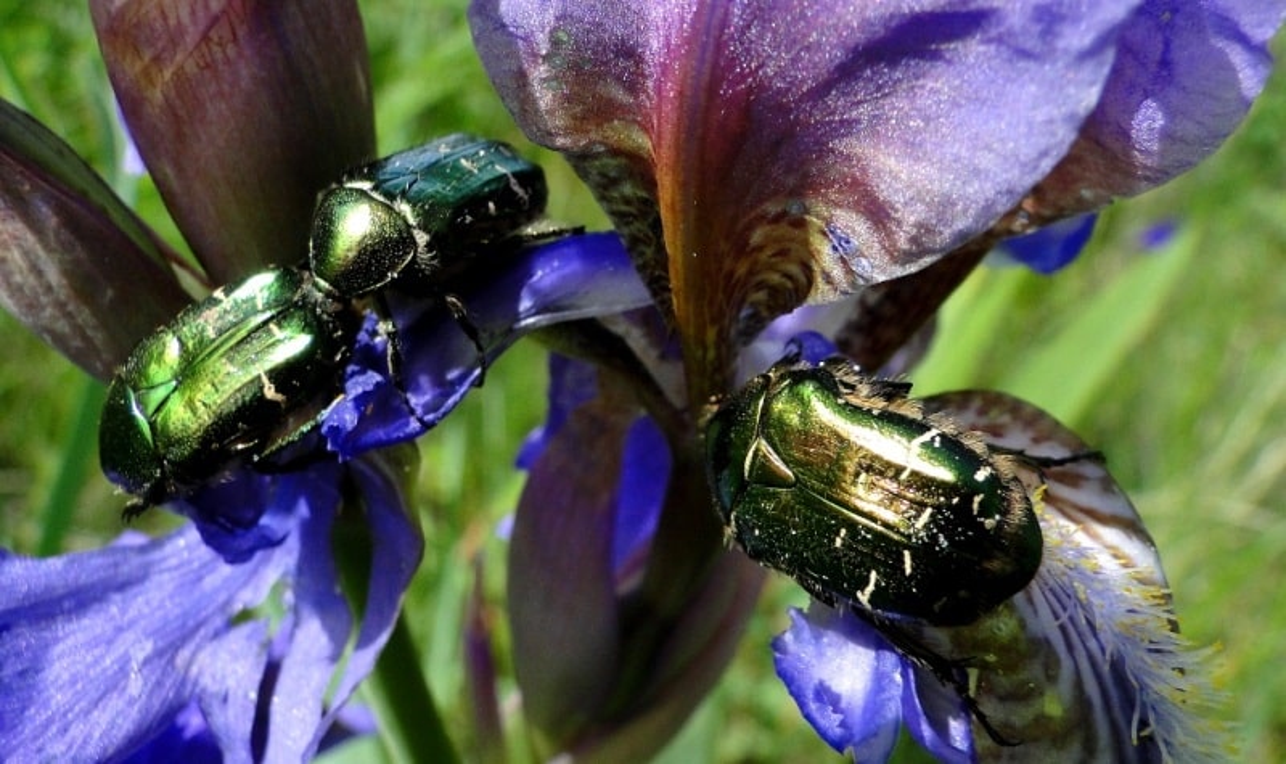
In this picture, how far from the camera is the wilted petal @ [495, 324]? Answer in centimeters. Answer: The depth is 10.7 centimeters.
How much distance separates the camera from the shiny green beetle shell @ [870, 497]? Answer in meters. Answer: Maybe 0.098 meters.
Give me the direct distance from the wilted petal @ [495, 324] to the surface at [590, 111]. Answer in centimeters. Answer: 1.3 centimeters or so.
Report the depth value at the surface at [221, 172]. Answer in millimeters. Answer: The depth is 104 millimeters.
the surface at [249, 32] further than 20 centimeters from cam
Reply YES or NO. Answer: NO.
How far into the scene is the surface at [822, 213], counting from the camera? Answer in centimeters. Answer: 10.2 centimeters from the camera.
